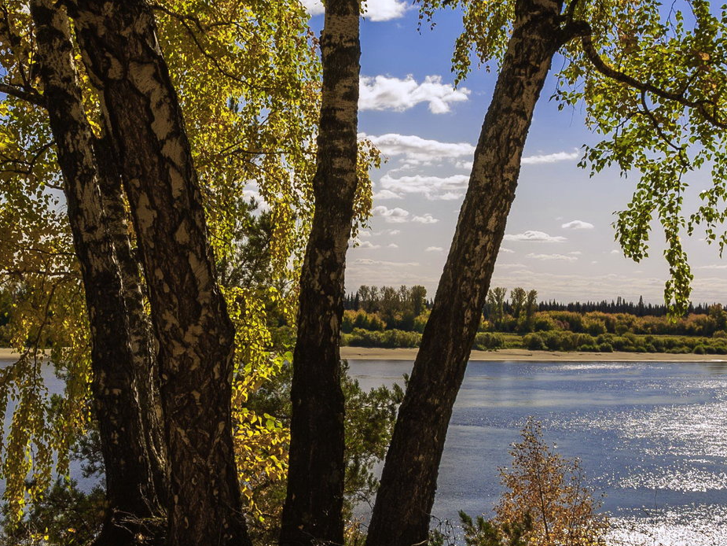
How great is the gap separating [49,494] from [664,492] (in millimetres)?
17137

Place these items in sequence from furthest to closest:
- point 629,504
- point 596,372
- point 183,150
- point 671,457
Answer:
1. point 596,372
2. point 671,457
3. point 629,504
4. point 183,150

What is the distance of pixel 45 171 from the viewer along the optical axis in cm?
732

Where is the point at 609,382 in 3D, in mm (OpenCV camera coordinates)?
(15826, 7011, 57153)

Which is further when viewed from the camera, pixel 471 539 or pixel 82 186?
pixel 471 539

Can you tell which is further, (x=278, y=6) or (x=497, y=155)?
(x=278, y=6)

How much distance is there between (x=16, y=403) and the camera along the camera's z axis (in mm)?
8482

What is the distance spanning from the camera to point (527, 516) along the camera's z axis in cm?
876

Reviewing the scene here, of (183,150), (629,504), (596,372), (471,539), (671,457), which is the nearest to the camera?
(183,150)

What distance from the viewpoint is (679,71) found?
5631mm

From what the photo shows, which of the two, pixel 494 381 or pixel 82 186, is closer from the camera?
pixel 82 186

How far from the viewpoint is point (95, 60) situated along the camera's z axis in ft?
13.4

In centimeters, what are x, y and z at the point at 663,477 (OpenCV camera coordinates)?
(862, 585, 2562)

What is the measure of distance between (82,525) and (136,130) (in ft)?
15.9

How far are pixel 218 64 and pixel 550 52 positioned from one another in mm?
3085

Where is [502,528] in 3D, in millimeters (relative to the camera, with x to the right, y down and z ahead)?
(1536, 2832, 9864)

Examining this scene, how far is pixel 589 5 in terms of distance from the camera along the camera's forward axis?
6547 millimetres

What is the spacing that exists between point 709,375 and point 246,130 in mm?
63837

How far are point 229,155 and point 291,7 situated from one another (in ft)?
4.58

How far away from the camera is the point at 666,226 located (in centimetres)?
602

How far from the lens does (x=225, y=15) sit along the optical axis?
7.25 meters

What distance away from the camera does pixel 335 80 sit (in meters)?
5.29

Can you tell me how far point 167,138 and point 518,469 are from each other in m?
16.0
